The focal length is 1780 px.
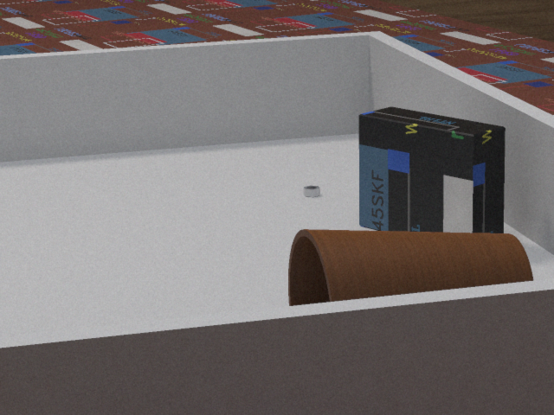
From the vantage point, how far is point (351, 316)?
67.9 centimetres

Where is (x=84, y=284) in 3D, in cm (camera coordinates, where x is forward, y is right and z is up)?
(95.5, -10.4, -4.1)

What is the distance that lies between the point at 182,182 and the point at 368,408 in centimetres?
49.1

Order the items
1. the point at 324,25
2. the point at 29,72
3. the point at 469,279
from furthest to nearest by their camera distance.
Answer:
the point at 324,25
the point at 29,72
the point at 469,279

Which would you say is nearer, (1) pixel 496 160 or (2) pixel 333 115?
(1) pixel 496 160

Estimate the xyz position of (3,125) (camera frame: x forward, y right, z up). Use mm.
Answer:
(1222, -188, 56)

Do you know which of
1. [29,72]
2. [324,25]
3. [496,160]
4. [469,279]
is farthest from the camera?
[324,25]

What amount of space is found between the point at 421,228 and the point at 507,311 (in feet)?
1.063

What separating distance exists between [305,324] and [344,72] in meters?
0.621

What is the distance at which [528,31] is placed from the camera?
448.4 cm

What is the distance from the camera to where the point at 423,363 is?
2.271ft

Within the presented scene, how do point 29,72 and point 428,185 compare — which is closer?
point 428,185

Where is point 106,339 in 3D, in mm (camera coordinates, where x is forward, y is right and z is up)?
(655, -63, -49)

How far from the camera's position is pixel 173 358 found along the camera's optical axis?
664 millimetres

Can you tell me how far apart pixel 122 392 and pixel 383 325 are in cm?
10.4

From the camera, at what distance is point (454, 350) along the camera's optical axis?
27.34 inches

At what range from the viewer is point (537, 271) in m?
0.963

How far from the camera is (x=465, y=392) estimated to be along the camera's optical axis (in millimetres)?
700

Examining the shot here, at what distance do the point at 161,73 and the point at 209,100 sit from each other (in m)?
0.040

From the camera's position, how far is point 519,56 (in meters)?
1.594

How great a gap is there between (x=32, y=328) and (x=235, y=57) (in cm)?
41.4

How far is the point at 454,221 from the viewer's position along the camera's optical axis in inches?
39.38

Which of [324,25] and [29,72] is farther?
[324,25]
